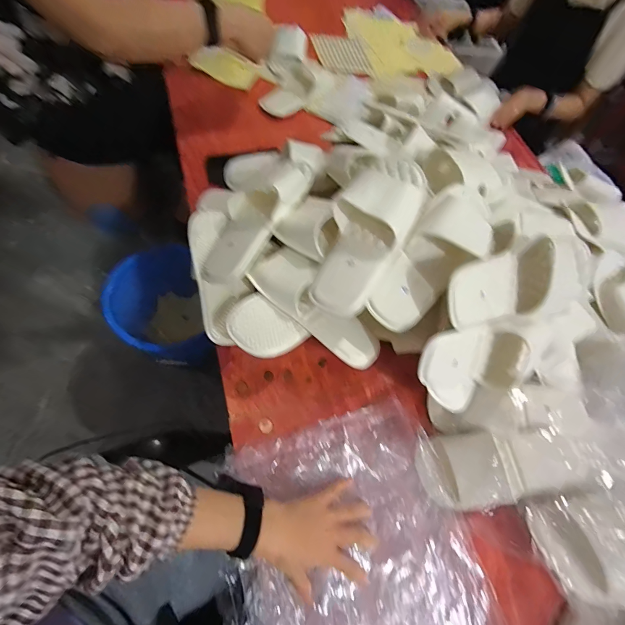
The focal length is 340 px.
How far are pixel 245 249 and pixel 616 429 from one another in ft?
2.02

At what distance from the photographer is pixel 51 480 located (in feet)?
0.82

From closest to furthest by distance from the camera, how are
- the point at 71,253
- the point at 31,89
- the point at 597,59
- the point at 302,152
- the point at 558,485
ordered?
the point at 558,485 → the point at 302,152 → the point at 31,89 → the point at 597,59 → the point at 71,253

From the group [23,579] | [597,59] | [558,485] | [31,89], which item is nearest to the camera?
[23,579]

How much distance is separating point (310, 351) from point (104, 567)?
36.3 cm

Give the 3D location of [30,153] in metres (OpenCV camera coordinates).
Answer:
(-0.998, -0.564, 1.194)

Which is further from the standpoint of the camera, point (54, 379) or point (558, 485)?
point (54, 379)

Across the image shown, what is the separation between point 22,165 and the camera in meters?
1.22

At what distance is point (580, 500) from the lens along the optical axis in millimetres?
451

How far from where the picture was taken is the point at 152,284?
95.2cm

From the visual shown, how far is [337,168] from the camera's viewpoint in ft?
1.95

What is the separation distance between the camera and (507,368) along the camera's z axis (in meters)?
0.49

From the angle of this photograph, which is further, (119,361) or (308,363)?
(119,361)

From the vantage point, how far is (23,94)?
28.83 inches

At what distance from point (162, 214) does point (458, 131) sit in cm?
93.3

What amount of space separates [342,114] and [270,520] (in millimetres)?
923

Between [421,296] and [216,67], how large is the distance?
745 mm

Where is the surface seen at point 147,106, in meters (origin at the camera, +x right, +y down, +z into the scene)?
(-0.459, -0.574, 0.939)

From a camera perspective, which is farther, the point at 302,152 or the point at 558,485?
the point at 302,152

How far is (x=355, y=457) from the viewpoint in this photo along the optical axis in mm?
494

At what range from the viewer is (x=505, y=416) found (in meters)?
0.50

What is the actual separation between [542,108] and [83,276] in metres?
1.50

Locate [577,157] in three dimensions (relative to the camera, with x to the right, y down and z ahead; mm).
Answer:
(716, -419, 911)
